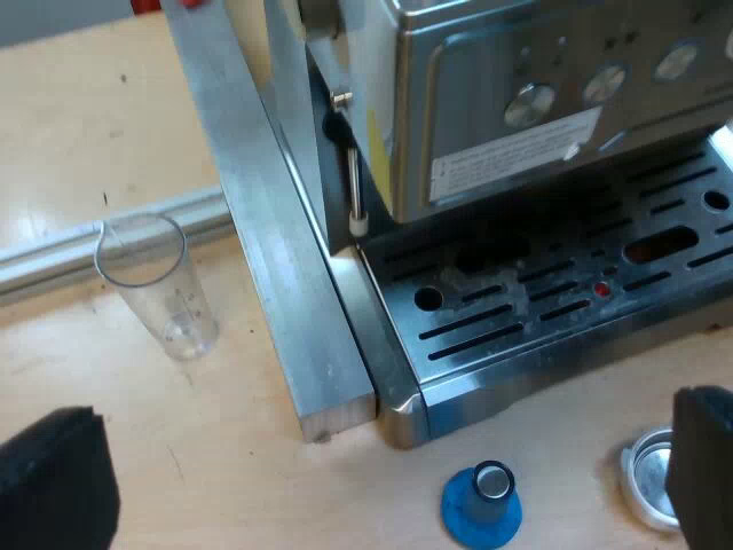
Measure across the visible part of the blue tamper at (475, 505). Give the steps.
Actual size ≈ 5.0 cm
Edges: (440, 505), (521, 505)
Apparent size = 521 − 440 = 81 px
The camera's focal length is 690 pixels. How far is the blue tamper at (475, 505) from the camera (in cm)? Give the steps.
Depth = focal length × actual size / apparent size = 690 × 5.0 / 81 = 42.6 cm
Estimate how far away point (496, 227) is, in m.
0.490
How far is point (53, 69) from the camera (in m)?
0.649
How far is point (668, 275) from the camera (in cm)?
46.9
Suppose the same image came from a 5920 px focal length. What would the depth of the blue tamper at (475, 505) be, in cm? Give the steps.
Depth = focal length × actual size / apparent size = 5920 × 5.0 / 81 = 365.4 cm
